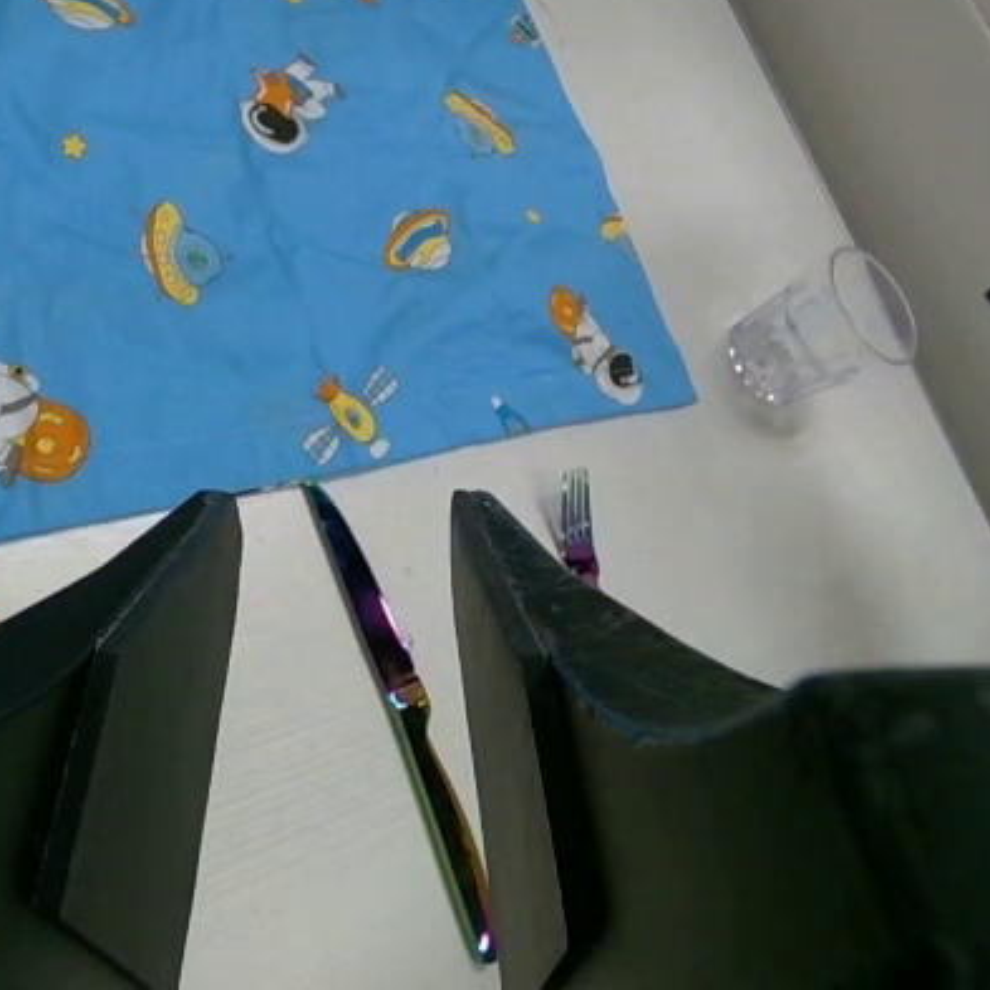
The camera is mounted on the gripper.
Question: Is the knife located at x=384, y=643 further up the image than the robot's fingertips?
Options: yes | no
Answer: no

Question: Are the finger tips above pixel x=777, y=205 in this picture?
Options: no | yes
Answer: no

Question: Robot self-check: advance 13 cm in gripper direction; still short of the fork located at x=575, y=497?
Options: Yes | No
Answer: Yes

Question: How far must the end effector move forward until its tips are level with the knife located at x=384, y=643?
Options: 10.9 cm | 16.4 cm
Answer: 10.9 cm

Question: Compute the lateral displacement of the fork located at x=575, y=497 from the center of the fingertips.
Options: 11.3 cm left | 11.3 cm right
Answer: 11.3 cm right

